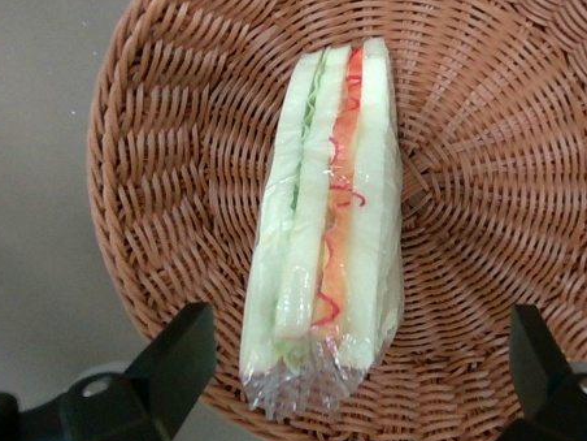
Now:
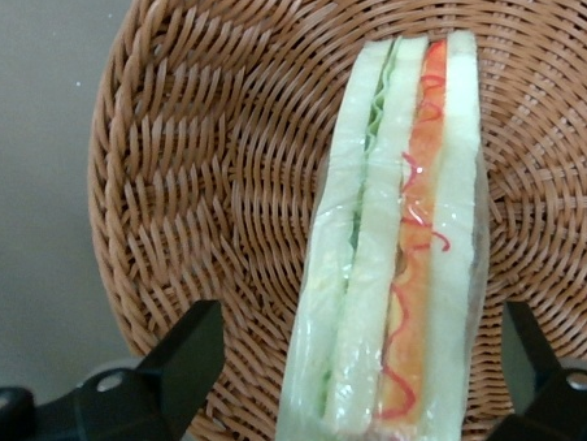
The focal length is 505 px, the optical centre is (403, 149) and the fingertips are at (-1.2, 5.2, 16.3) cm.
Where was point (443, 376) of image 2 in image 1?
[360, 293]
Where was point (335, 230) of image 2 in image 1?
[278, 198]
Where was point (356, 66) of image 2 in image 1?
[294, 75]
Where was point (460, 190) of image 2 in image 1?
[372, 160]
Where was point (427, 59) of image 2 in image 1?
[350, 63]
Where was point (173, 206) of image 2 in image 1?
[160, 203]
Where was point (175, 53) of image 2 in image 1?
[149, 78]
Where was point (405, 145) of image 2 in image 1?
[330, 130]
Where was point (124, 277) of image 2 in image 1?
[124, 264]
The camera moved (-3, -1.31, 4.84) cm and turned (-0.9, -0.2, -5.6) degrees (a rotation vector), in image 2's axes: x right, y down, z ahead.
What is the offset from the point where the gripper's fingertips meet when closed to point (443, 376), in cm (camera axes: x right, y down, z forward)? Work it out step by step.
Match in image 1: (360, 293)
Lens distortion: small
With the camera's turn undone = (360, 293) rotated by (0.9, 0.2, 5.6) degrees = (349, 280)
Parallax in y = 280 − 376 = -96 px
Pixels from centre = 280 − 149 = 131 px
Depth = (focal length × move down − pixels from centre × move ahead) ÷ parallax = (505 × (-1.31) − 131 × 4.84) ÷ (-96) = (-661.55 − 634.04) ÷ (-96) = -1295.59 ÷ (-96) = 13.5 cm
Right of the camera = (x − centre x) × depth ÷ focal length = (443 − 403) × 13.5 ÷ 505 = 1.1 cm
Down from the camera = (y − centre y) × depth ÷ focal length = (376 − 149) × 13.5 ÷ 505 = 6.1 cm
From the fingertips = (right, down, depth) − fingertips = (1.1, 6.1, 13.5) − (-1.2, 5.2, 16.3) = (2.3, 0.9, -2.8) cm
Between the fingers? maybe
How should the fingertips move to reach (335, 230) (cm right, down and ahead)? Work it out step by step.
Match in image 1: (278, 198)
Lens distortion: small
With the camera's turn undone = (278, 198) rotated by (0.9, 0.2, 5.6) degrees = (276, 178)
Parallax in x = 276 − 335 = -59 px
Pixels from centre = 276 − 403 = -127 px
Depth = (focal length × move right − pixels from centre × move ahead) ÷ parallax = (505 × (-3) − (-127) × 4.84) ÷ (-59) = (-1515 − (-614.68)) ÷ (-59) = -900.32 ÷ (-59) = 15.3 cm
Right of the camera = (x − centre x) × depth ÷ focal length = (335 − 403) × 15.3 ÷ 505 = -2.1 cm
Down from the camera = (y − centre y) × depth ÷ focal length = (230 − 149) × 15.3 ÷ 505 = 2.5 cm
From the fingertips = (right, down, depth) − fingertips = (-2.1, 2.5, 15.3) − (-1.2, 5.2, 16.3) = (-0.9, -2.7, -1.0) cm
Between the fingers? no
